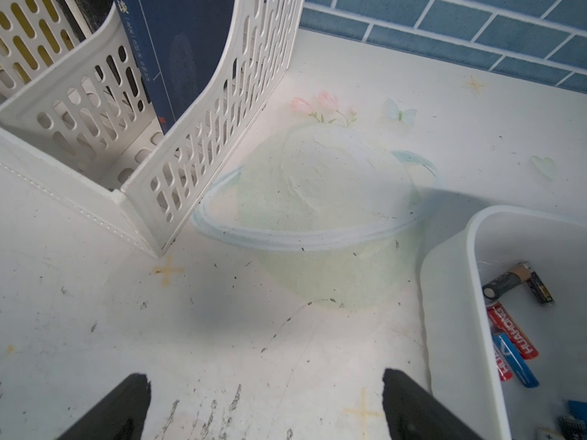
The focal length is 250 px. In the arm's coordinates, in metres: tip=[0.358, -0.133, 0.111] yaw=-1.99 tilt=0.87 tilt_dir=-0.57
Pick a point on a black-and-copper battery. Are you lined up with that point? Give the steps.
Black-and-copper battery: pixel (540, 292)
Spot straight below the gripper: (243, 355)
Error right in the image ≈ 0.278 m
Error up in the image ≈ 0.049 m
Image right, in the arm's axes = (cos(yaw), sin(yaw)) = (cos(-1.99), sin(-1.99)) = (-0.407, -0.913)
Image up, in the arm's axes = (-sin(yaw), cos(yaw)) = (0.913, -0.407)
Move = error right × image right + error up × image up = 0.278 × (-0.407, -0.913) + 0.049 × (0.913, -0.407) = (-0.068, -0.274) m
Goal = tip + move = (0.358, -0.133) + (-0.068, -0.274) = (0.290, -0.407) m
Length of the move = √((-0.068)² + (-0.274)²) = 0.282 m
Lined up (within 0.02 m)? 0.282 ≥ 0.02, so no
